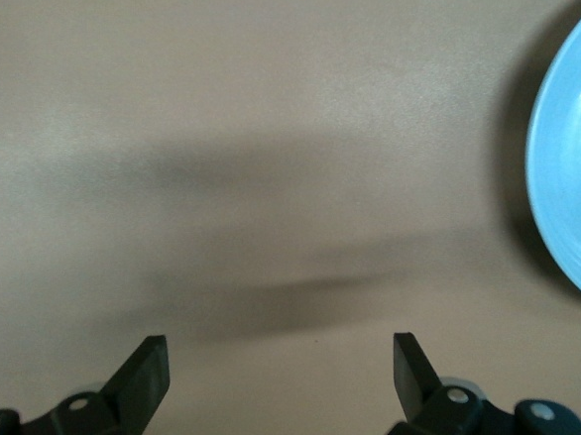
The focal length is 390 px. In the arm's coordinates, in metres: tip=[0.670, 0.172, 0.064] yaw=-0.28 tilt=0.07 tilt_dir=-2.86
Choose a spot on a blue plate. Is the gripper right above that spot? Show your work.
Blue plate: at (574, 140)
Spot straight below the gripper: (294, 281)
Error right in the picture: about 0.151 m
Error up in the picture: about 0.083 m
Picture right, in the arm's axes = (cos(yaw), sin(yaw)) = (cos(-0.28), sin(-0.28)) = (0.961, -0.276)
Picture up, in the arm's axes = (-sin(yaw), cos(yaw)) = (0.276, 0.961)
Move = error right * picture right + error up * picture up = 0.151 * (0.961, -0.276) + 0.083 * (0.276, 0.961) = (0.168, 0.038) m
New position = tip + move = (0.670, 0.172) + (0.168, 0.038) = (0.838, 0.210) m
Length of the move = sqrt(0.168^2 + 0.038^2) = 0.172 m
Lined up (within 0.02 m)? 0.172 >= 0.02, so no
